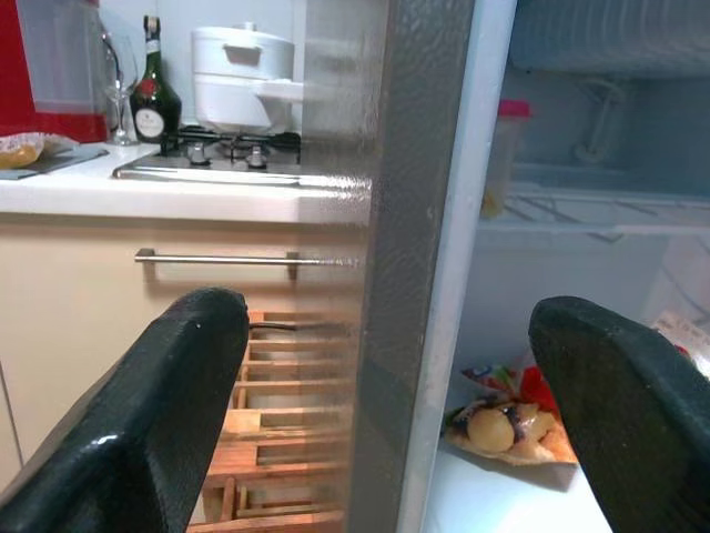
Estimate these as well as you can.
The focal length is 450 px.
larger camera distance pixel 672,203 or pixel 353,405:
Pixel 672,203.
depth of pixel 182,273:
581 millimeters.
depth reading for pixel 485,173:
137 millimeters.
